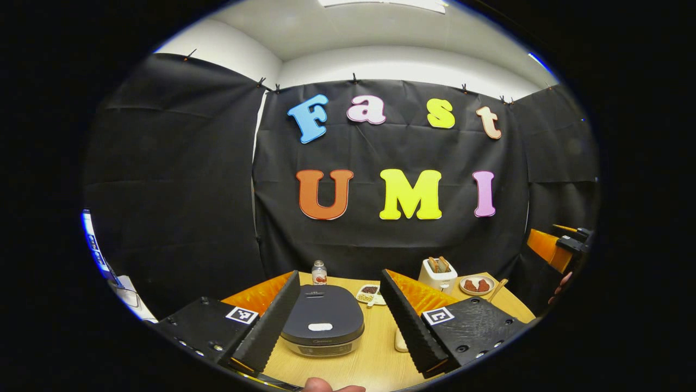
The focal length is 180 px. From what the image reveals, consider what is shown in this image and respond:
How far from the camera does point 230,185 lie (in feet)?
2.611

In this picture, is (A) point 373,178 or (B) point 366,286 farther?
(A) point 373,178

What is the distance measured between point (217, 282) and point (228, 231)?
0.339 metres

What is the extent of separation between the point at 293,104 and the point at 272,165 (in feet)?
1.602

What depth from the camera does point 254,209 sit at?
966 mm

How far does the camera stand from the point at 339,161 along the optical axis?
37.00 inches

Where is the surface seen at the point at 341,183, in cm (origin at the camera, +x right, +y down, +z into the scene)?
(-2.8, -9.0, 93.4)

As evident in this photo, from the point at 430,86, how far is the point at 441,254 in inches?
47.38

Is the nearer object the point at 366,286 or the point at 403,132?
the point at 366,286

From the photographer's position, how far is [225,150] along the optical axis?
745mm

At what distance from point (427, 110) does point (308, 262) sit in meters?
1.252

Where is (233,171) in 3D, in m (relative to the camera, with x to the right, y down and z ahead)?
(-0.629, -0.168, 0.811)

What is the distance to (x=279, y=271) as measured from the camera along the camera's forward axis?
97.1cm

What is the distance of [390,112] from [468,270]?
1.132 meters

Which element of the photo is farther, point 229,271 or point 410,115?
point 410,115

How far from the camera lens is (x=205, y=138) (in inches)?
24.05

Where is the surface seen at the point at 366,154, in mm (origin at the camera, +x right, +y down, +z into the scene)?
(109, -272, 926)

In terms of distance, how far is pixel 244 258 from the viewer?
850mm

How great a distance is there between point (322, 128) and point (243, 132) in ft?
1.595

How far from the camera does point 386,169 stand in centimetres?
90.5

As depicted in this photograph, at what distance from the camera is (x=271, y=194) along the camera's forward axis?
3.137 feet
